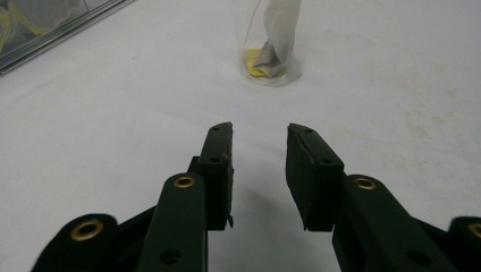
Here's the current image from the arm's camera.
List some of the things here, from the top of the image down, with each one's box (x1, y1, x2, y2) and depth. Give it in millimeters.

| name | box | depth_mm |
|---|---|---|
| gray cloth | [253, 0, 302, 77] | 146 |
| yellow sponge | [245, 49, 287, 77] | 188 |

